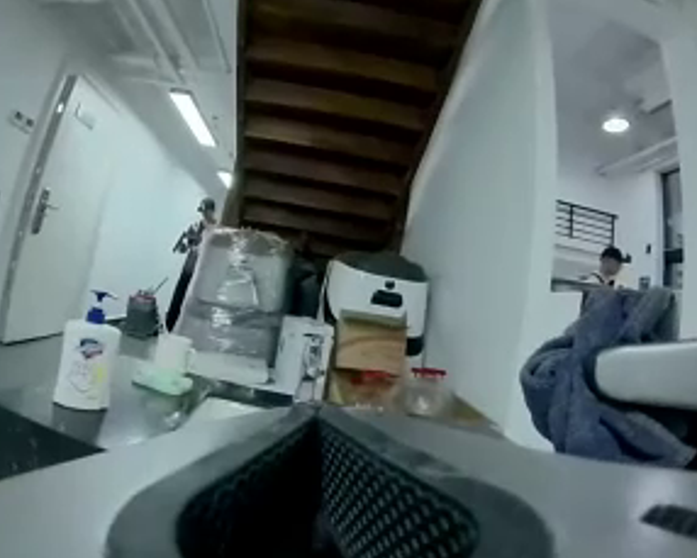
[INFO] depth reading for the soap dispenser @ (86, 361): 1.7 ft
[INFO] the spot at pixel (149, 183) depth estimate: 12.3 ft
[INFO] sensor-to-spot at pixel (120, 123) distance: 9.3 ft
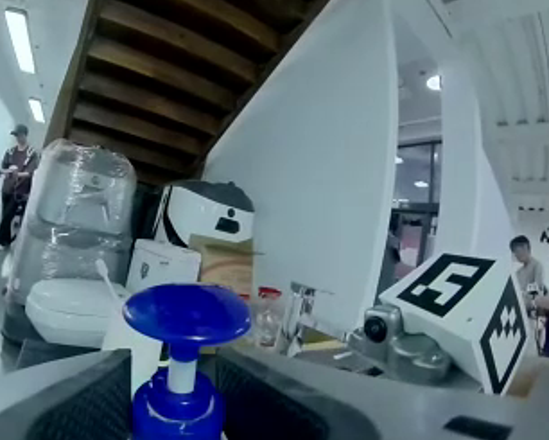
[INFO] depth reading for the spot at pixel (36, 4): 4.7 ft
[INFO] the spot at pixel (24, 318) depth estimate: 2.8 ft
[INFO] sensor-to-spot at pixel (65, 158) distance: 3.3 ft
